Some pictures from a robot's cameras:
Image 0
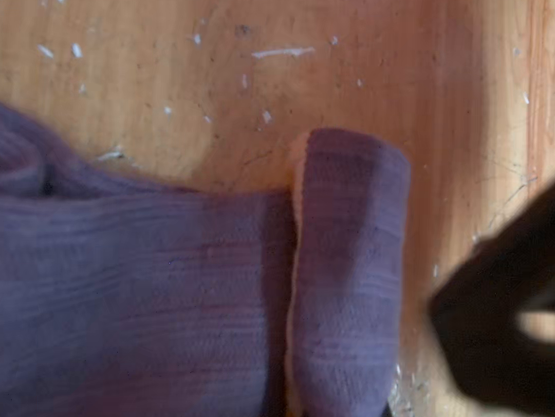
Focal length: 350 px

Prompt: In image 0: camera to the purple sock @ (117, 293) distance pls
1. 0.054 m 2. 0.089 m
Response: 2

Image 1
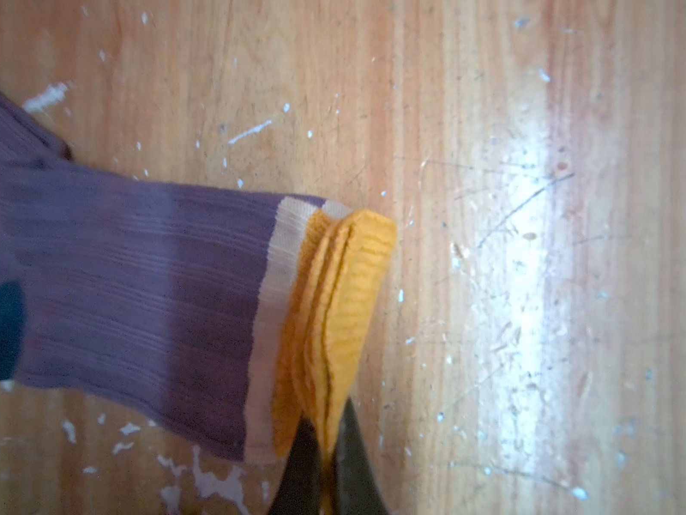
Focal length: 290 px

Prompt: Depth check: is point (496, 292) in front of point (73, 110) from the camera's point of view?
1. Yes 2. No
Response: 1

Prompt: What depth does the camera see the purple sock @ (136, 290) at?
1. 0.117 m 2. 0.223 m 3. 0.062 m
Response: 1

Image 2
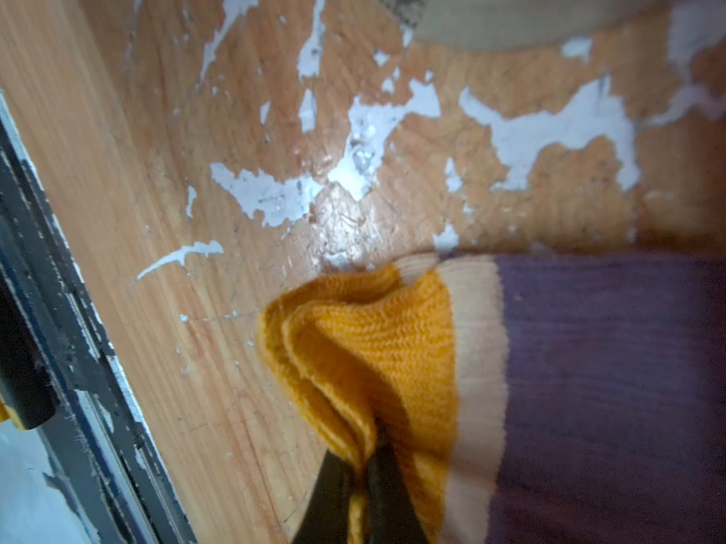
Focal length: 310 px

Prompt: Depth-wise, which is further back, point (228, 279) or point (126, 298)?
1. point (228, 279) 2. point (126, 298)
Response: 2

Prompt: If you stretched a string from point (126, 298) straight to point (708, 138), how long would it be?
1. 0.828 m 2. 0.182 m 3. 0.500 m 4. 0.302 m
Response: 2

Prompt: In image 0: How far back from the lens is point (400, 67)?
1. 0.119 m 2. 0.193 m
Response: 1

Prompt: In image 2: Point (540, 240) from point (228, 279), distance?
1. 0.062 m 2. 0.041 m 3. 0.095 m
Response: 3

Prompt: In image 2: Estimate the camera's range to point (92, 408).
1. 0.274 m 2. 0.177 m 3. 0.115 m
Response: 2

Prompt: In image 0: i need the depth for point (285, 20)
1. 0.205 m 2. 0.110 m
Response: 2

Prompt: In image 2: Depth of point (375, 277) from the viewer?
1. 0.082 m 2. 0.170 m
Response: 1

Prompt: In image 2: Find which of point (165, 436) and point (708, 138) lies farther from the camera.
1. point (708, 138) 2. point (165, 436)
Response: 2

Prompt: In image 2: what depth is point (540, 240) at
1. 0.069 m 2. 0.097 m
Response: 1

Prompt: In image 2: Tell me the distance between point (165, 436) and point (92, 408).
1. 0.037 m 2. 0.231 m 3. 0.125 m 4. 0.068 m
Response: 4

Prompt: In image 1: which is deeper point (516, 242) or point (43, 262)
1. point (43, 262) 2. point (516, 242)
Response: 1

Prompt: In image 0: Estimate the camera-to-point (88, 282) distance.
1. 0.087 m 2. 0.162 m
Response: 1

